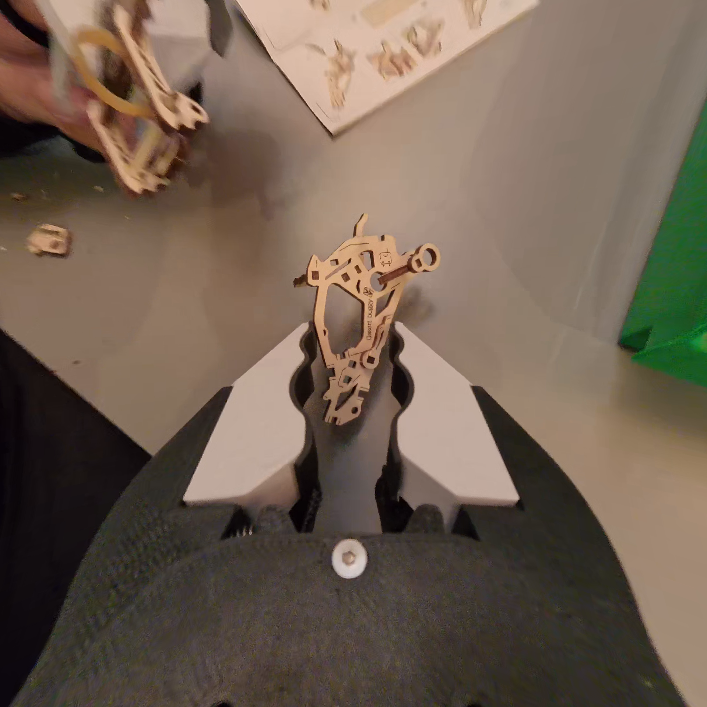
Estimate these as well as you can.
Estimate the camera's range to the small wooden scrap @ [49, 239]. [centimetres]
around 21.3 centimetres
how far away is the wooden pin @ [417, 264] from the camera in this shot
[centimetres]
around 14.1 centimetres
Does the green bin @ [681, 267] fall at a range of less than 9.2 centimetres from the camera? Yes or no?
no
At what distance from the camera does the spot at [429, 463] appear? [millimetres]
around 69 millimetres
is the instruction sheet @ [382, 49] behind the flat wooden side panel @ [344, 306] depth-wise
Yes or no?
yes
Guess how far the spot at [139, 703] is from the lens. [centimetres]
around 3.6 centimetres
